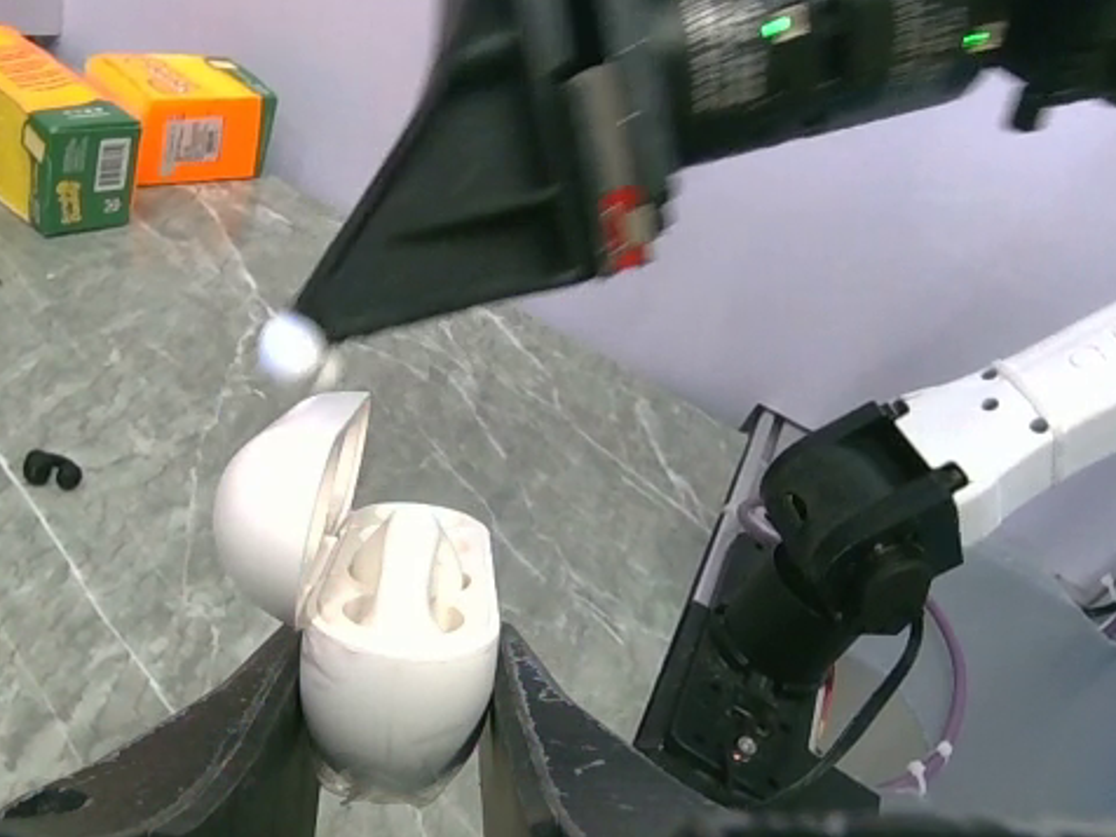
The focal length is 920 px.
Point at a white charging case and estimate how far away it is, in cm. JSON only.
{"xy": [388, 582], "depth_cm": 11.0}
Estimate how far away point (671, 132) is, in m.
0.241
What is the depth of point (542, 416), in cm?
63.2
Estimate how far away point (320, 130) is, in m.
0.773
